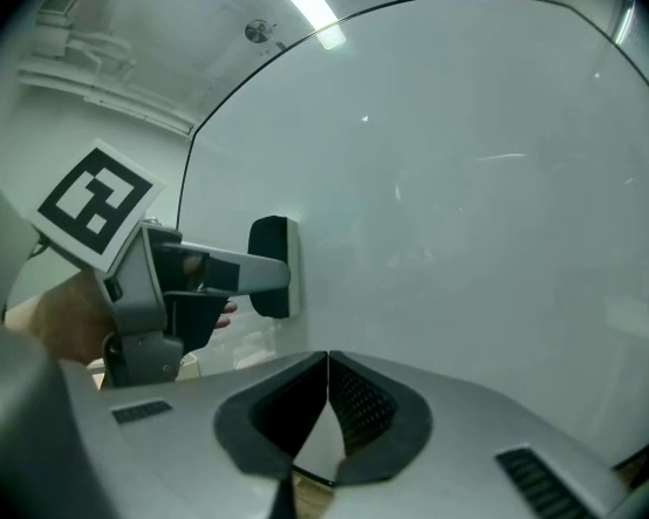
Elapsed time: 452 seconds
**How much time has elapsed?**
452 seconds have elapsed.

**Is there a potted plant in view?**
No, there is no potted plant in view.

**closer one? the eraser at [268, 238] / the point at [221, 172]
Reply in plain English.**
Pretty sure it's the eraser at [268, 238].

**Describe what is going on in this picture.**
A person's hand is by a grey gripper with a square marker on it, which holds a dark eraser against a large whiteboard, while another gripper's jaws show at the bottom.

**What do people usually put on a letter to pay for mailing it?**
A postage stamp

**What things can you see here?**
I can see a whiteboard, an eraser, two grippers, a square black-and-white marker, part of a person's hand, and a ceiling with pipes and lights.

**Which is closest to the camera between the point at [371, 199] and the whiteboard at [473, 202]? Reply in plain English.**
The whiteboard at [473, 202] sits closer.

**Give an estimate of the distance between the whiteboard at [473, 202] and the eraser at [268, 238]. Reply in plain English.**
Just about 193 millimeters.

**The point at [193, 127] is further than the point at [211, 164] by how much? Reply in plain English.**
That's about 1020 millimeters.

